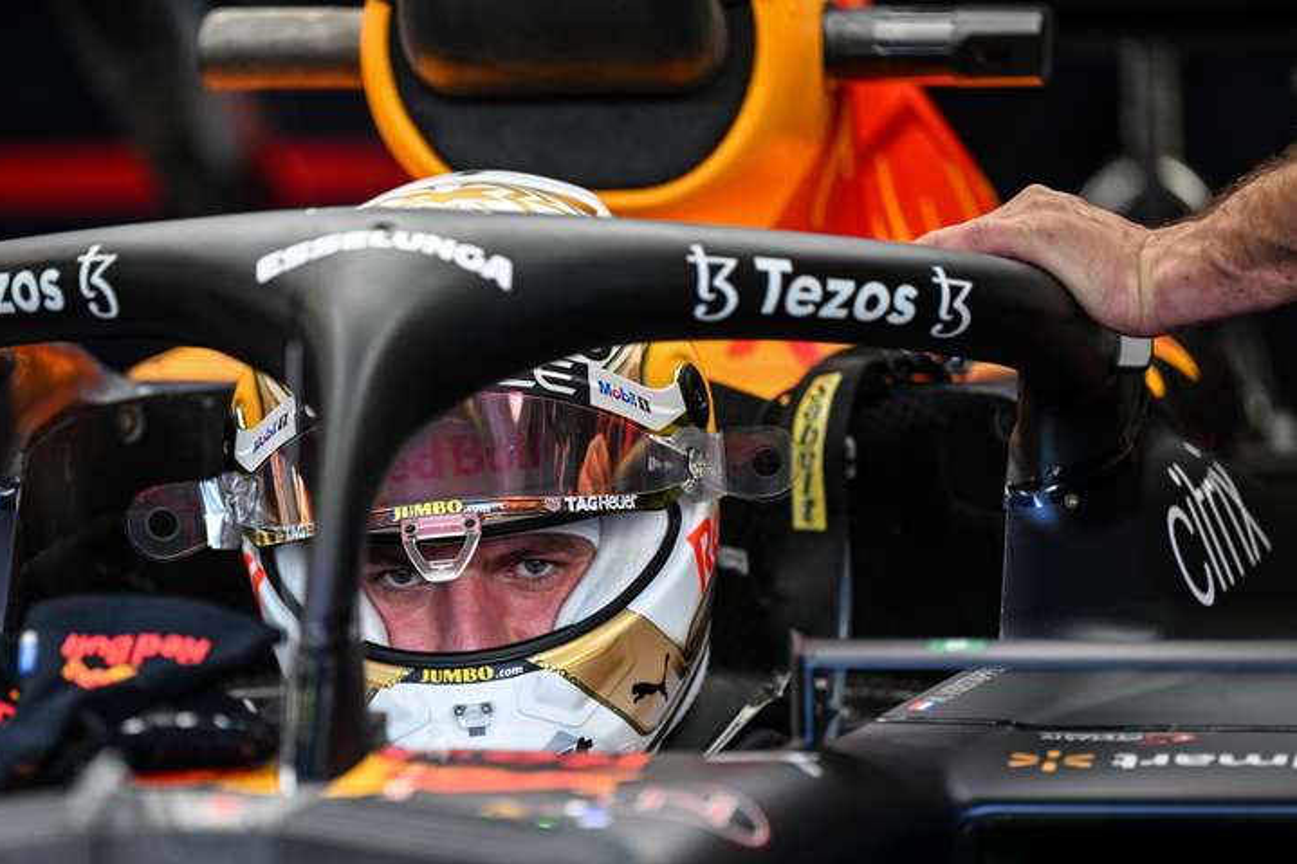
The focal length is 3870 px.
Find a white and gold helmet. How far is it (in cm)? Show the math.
Position in the image: (515, 534)
Edges: (368, 204), (671, 724)
Size in the image = √((671 − 368)² + (724 − 204)²) = 602 px
Physical size ≈ 29.4 cm
Distance = focal length × physical size / size in the image = 3870 × 29.4 / 602 = 189.0 cm
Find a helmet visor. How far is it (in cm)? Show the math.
Position in the image: (487, 469)
Edges: (228, 495), (693, 448)
Size in the image = √((693 − 228)² + (495 − 448)²) = 467 px
Physical size ≈ 22.6 cm
Distance = focal length × physical size / size in the image = 3870 × 22.6 / 467 = 187.3 cm
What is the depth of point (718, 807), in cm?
147.7
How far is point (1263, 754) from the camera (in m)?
1.660
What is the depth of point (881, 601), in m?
2.201
